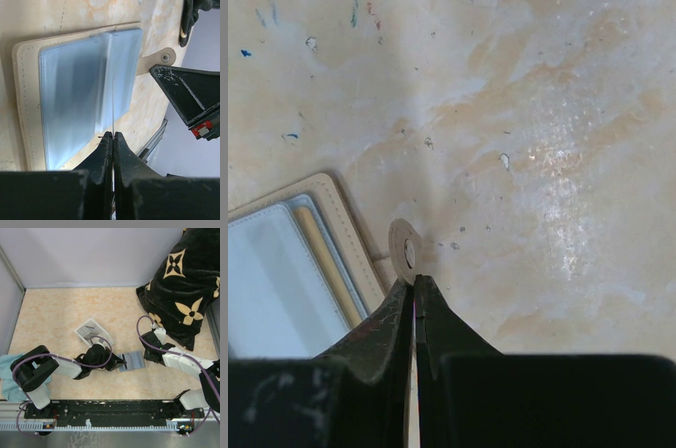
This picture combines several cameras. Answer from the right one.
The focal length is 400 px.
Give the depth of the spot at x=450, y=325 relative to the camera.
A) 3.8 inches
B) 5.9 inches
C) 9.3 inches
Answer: A
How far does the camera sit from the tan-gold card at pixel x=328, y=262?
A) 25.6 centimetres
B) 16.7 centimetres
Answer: B
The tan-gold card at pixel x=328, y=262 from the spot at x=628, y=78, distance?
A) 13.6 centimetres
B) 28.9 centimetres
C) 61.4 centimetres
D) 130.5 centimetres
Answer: A
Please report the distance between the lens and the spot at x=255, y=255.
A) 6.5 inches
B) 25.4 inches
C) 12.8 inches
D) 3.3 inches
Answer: A
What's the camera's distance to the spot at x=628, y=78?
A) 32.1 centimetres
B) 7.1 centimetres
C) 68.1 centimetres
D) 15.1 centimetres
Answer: D
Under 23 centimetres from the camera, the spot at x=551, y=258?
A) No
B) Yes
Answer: B
